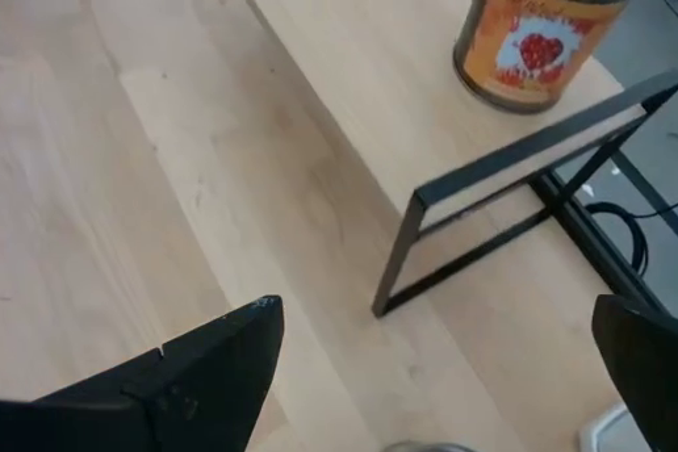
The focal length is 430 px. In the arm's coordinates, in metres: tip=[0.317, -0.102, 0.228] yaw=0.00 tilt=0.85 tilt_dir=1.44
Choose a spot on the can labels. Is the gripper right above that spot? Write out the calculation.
Can labels: at (535, 47)
Spot straight below the gripper: (366, 410)
Offset right in the image ≈ 0.069 m
Offset up in the image ≈ 0.158 m
Image right, in the arm's axes = (cos(yaw), sin(yaw)) = (cos(0.00), sin(0.00)) = (1.000, 0.000)
Image up, in the arm's axes = (-sin(yaw), cos(yaw)) = (0.000, 1.000)
Move = offset right × image right + offset up × image up = 0.069 × (1.000, 0.000) + 0.158 × (0.000, 1.000) = (0.069, 0.158) m
Goal = tip + move = (0.317, -0.102) + (0.069, 0.158) = (0.386, 0.056) m
Distance to move = √(0.069² + 0.158²) = 0.172 m
Lined up (within 0.02 m)? 0.172 ≥ 0.02, so no
